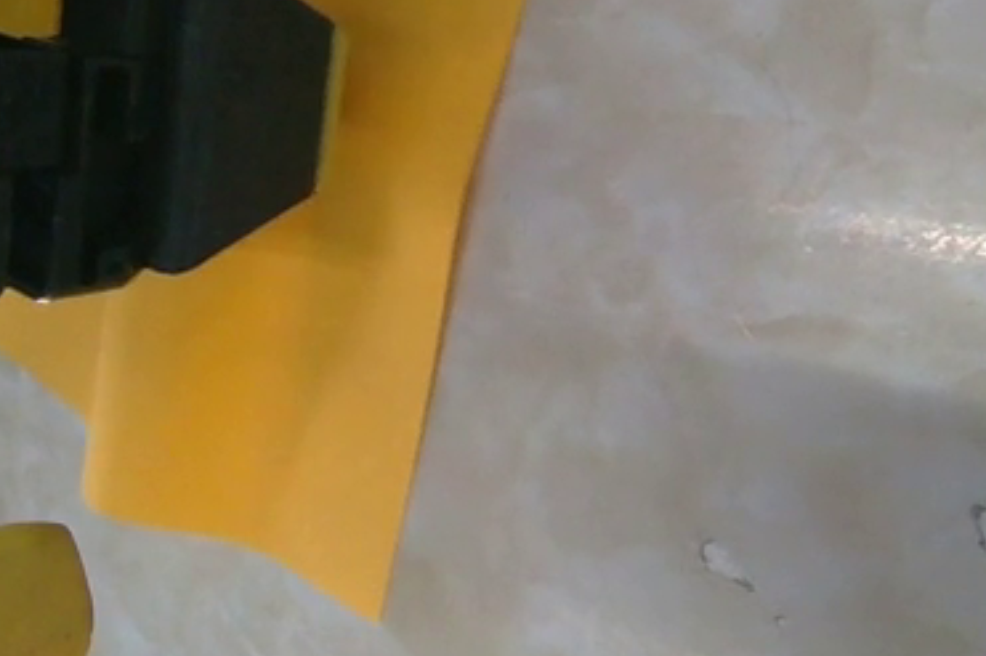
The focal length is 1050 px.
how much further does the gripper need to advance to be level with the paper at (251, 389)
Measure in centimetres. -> 14.2cm
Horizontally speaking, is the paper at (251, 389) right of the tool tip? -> no
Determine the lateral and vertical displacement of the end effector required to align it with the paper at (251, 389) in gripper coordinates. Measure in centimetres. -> left: 8.5cm, down: 8.6cm
